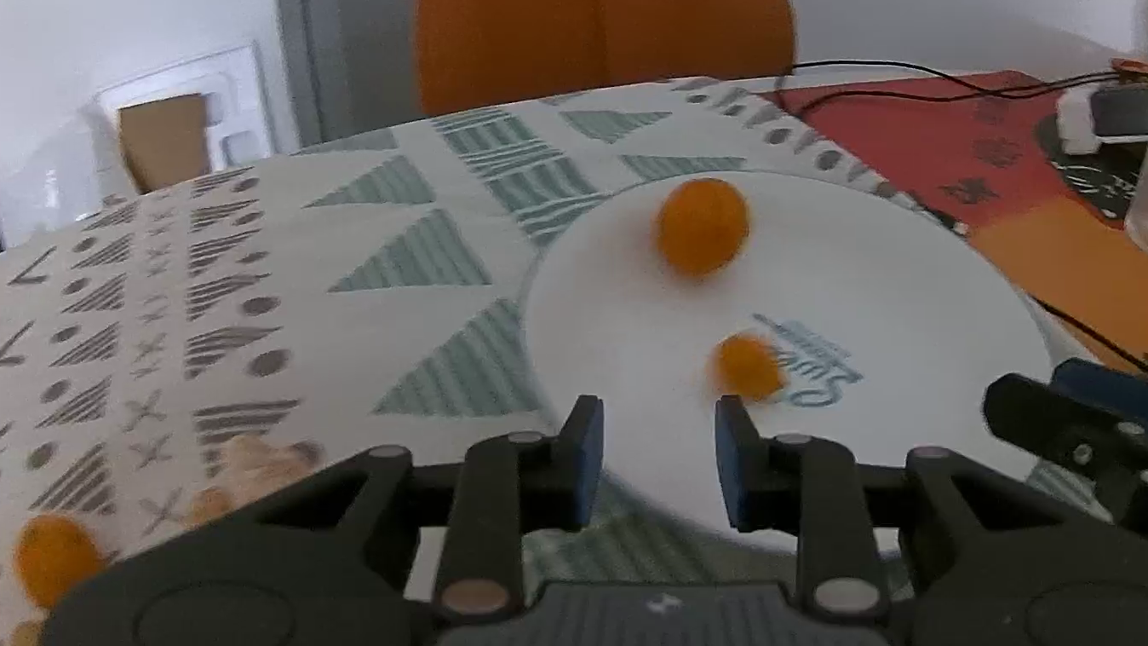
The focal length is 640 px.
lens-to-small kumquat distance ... 228 millimeters
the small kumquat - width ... 25 millimeters
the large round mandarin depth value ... 268 millimeters
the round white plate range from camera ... 248 millimeters
